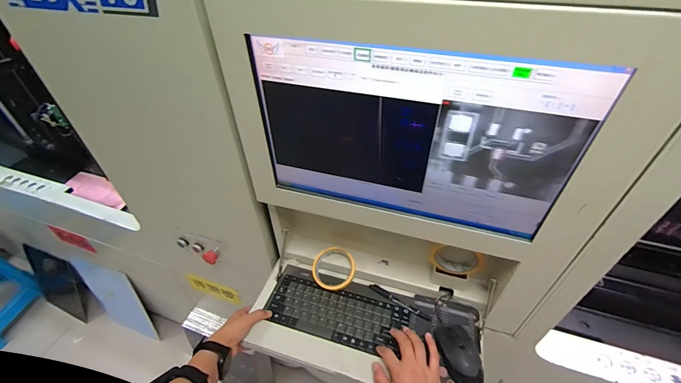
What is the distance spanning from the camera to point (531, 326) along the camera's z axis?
59.2 cm

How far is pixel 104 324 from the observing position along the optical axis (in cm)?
138.3

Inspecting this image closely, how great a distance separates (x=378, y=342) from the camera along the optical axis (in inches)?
23.54

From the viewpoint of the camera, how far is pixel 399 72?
0.375 m

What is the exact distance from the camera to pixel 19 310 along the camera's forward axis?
4.367 feet

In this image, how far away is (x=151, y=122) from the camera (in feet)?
3.526

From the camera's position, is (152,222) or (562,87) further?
(152,222)

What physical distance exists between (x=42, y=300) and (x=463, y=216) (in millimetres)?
1765

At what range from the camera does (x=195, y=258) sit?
131.6cm

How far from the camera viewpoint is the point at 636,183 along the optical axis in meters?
0.359

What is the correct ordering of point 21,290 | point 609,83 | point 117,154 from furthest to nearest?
point 21,290, point 117,154, point 609,83

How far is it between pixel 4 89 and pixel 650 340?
189.4cm

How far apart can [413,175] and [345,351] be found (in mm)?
345

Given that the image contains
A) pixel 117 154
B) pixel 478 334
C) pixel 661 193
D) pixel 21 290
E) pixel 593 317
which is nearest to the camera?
pixel 661 193

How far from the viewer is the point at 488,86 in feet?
1.156

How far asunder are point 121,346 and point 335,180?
1.438 metres

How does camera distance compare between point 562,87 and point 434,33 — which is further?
point 434,33

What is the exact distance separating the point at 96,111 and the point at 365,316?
91.1 centimetres

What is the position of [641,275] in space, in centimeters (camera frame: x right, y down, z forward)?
(77.5, 21.6, 83.4)

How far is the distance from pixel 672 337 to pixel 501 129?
85.0 centimetres

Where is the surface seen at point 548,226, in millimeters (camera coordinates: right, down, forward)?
(280, 47, 436)

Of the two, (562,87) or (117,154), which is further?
(117,154)

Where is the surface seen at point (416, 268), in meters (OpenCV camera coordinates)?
(0.163, 0.165, 0.694)
